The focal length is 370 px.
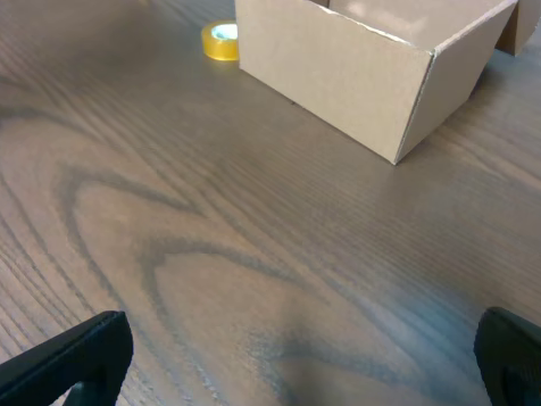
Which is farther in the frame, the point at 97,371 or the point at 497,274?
the point at 497,274

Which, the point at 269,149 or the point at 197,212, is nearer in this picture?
the point at 197,212

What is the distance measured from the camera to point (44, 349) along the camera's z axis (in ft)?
0.239

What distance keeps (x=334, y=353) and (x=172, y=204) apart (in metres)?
0.151

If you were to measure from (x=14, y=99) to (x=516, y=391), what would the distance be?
0.412m

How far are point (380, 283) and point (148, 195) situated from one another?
175 mm

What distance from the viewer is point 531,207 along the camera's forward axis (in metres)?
0.270

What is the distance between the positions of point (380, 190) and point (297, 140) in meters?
0.083

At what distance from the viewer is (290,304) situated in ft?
0.734

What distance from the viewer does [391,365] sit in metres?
0.201

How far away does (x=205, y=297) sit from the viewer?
22.7cm

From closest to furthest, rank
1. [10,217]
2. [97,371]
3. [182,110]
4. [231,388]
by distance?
1. [97,371]
2. [231,388]
3. [10,217]
4. [182,110]

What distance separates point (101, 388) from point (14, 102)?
1.120 ft

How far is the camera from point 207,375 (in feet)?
0.653

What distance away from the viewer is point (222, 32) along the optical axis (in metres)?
0.391

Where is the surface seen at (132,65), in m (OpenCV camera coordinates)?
(-0.139, -0.139, 0.383)

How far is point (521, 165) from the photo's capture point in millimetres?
299

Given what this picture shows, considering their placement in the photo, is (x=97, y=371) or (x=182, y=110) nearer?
(x=97, y=371)

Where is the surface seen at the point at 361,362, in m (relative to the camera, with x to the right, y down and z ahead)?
(0.051, 0.089, 0.202)

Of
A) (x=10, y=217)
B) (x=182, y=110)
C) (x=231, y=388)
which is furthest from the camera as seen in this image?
(x=182, y=110)

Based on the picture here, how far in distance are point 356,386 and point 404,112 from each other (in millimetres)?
185

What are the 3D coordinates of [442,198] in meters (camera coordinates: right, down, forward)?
(0.134, -0.004, 0.276)

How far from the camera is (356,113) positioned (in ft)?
0.973
